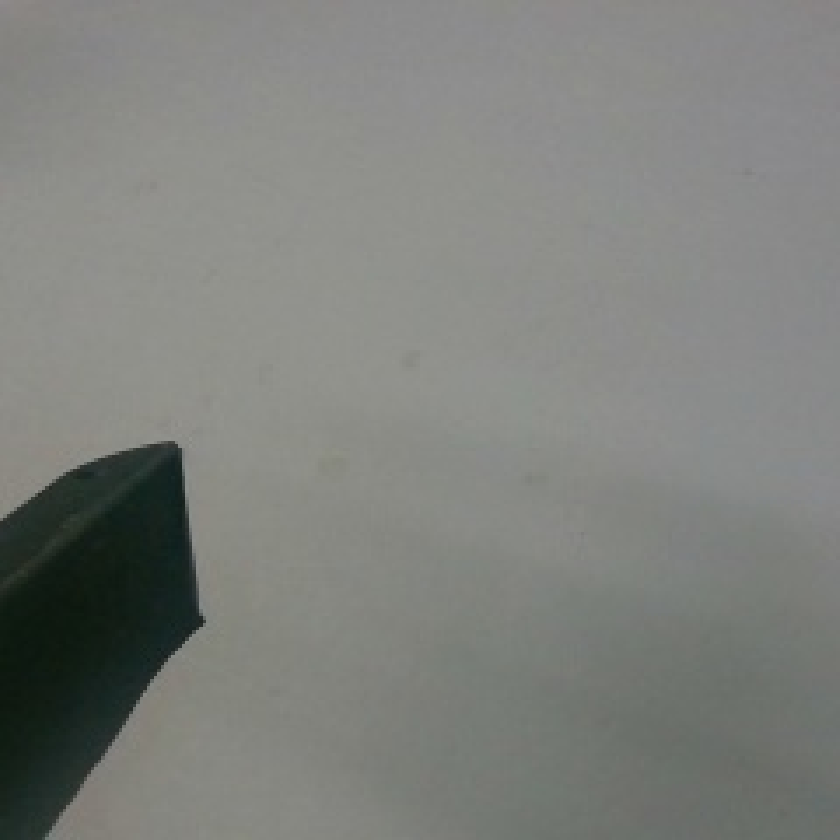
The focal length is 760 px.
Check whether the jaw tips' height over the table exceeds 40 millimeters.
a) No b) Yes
b) Yes
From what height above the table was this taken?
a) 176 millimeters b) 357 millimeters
a) 176 millimeters
